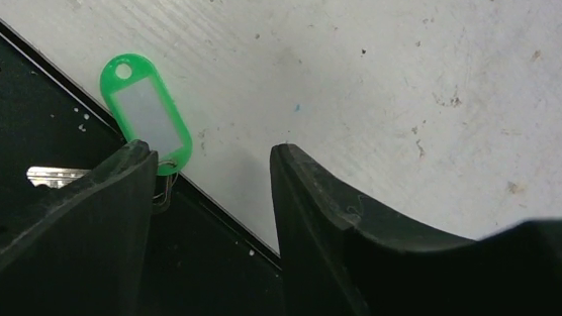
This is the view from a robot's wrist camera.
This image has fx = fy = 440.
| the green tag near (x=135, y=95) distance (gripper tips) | 3.8 cm |
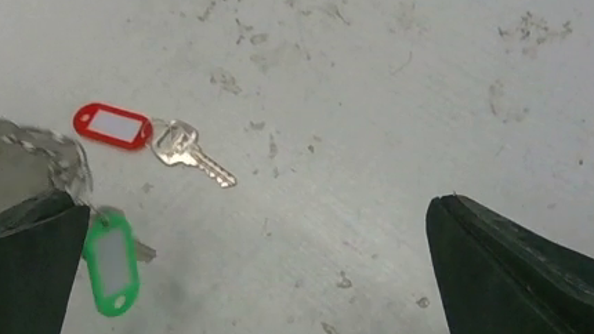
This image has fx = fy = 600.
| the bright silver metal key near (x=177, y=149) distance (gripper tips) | 18.7 cm |
